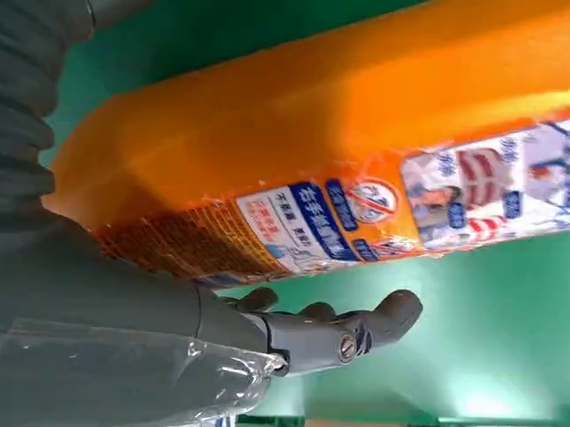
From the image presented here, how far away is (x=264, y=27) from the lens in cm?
13.1

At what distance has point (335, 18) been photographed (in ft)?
0.41

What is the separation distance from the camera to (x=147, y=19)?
0.451 feet

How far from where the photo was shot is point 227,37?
0.449 ft

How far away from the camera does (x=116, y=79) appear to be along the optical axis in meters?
0.16

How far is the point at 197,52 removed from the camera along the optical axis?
0.14 meters

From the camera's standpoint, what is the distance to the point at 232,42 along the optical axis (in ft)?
0.45

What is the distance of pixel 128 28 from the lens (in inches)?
5.58
